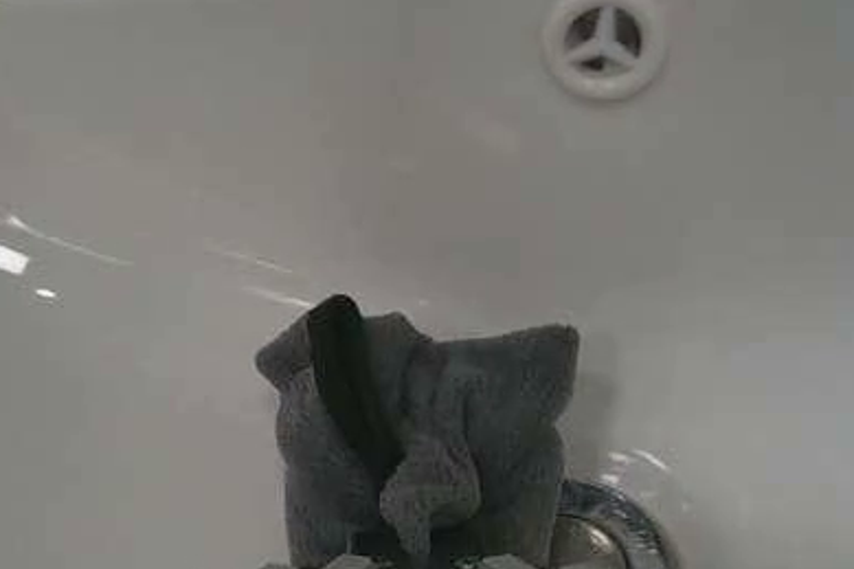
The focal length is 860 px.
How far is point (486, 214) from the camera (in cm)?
23.9
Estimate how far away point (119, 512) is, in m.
0.261
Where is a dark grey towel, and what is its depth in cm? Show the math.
Location: (475, 407)
Endpoints: (418, 332), (418, 567)
Apparent size = 567 - 332 = 235 px
True size ≈ 5.8 cm
Distance = focal length · true size / apparent size = 860 · 5.8 / 235 = 21.2 cm
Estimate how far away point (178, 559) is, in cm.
25.1
